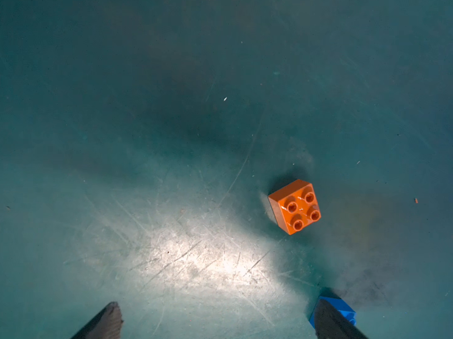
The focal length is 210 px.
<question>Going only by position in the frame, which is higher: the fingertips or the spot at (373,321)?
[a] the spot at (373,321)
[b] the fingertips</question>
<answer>[b]</answer>
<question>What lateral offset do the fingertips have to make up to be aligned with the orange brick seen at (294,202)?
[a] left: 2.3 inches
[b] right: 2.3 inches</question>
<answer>[b]</answer>
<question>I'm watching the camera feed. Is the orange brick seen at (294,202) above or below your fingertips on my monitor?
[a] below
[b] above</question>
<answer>[b]</answer>
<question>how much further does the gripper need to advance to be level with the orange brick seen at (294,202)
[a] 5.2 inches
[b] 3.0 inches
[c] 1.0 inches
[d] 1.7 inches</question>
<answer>[b]</answer>
